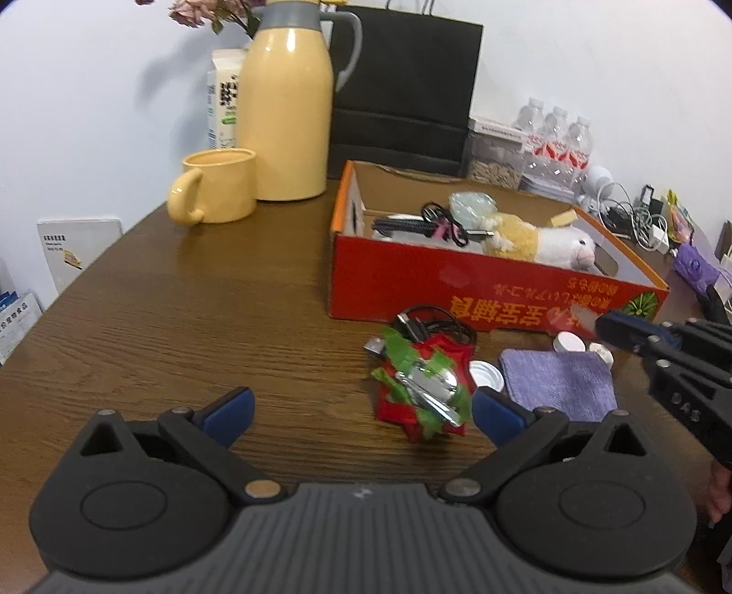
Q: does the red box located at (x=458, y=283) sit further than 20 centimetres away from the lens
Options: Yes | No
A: Yes
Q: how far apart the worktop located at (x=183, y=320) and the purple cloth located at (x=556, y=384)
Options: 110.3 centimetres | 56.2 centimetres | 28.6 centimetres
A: 28.6 centimetres
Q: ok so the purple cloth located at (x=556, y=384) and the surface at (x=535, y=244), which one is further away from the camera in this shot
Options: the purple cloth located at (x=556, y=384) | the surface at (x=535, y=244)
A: the surface at (x=535, y=244)
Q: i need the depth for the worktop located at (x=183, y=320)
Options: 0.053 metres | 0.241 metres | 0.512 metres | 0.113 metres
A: 0.241 metres
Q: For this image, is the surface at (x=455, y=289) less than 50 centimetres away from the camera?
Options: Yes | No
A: Yes
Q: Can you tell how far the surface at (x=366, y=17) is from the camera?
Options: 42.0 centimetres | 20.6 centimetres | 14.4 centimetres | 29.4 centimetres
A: 42.0 centimetres
